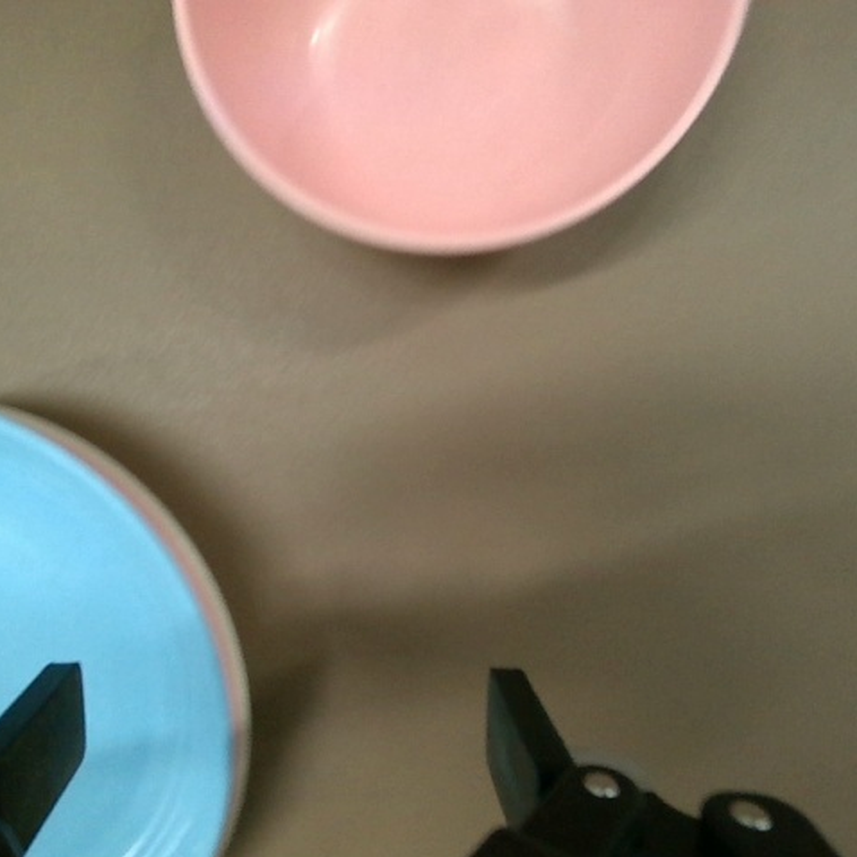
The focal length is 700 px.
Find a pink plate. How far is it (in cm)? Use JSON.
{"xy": [431, 126], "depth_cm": 20.4}
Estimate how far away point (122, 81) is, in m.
0.22
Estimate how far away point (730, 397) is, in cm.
21.4
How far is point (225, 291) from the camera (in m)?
0.23
